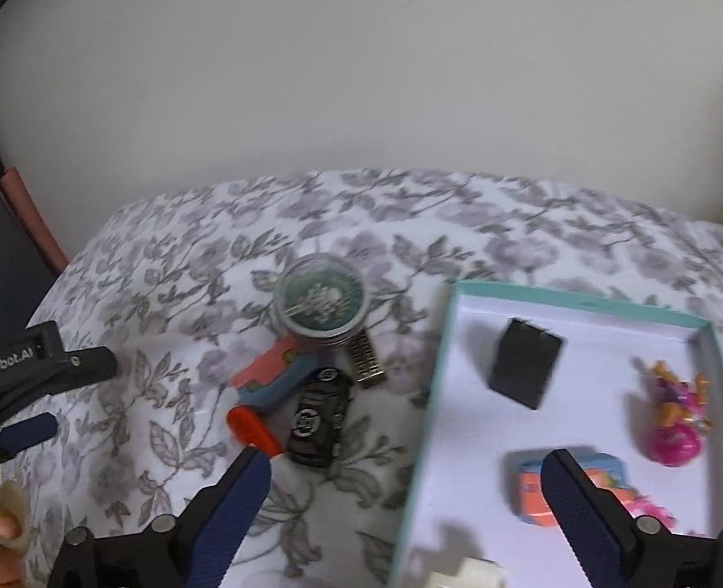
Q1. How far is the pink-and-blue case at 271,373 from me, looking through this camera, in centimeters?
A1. The camera is 25.4 centimeters from the pink-and-blue case at 271,373.

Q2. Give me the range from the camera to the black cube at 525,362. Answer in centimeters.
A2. That's 18.4 centimeters.

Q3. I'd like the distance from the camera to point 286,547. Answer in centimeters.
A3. Around 18.0 centimeters.

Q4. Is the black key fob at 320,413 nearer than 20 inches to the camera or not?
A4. Yes

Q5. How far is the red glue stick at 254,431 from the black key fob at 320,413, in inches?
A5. My estimate is 2.0 inches.

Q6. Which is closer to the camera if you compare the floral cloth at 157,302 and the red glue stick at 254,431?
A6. The red glue stick is nearer the lens.

